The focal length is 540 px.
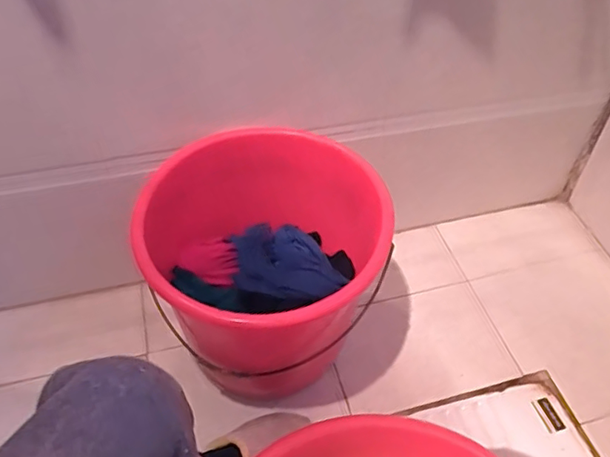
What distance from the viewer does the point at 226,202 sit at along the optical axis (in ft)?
2.939

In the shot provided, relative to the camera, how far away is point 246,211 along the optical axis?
0.913 metres

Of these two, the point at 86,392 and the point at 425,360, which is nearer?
the point at 86,392

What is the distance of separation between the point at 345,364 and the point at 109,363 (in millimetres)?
564

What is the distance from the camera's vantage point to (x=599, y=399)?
2.975 feet

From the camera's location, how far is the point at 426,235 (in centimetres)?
113.7

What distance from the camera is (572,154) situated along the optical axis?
112.5 cm

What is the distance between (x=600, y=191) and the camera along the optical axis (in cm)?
114.9

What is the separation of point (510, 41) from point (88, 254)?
81.4 centimetres

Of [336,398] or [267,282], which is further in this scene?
[336,398]

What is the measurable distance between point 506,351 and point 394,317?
20.4 centimetres

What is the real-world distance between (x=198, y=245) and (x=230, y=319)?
25.5 cm

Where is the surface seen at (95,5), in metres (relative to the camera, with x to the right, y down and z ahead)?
(-0.274, -0.292, 0.710)

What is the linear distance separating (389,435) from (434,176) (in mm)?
530

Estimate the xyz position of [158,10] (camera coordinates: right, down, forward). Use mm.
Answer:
(-196, -293, 729)

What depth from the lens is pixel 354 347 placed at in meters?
0.941

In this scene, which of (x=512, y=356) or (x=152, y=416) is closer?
(x=152, y=416)

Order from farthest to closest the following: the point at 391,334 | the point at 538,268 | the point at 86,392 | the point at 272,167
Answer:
the point at 538,268, the point at 391,334, the point at 272,167, the point at 86,392

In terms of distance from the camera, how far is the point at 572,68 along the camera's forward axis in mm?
943

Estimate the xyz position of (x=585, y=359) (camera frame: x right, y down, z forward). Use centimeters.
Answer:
(49.2, 22.9, 95.2)

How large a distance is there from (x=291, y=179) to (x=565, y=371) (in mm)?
577

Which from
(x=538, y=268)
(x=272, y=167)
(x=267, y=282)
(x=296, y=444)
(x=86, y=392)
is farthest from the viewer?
(x=538, y=268)

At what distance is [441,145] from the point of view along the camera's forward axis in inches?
39.50
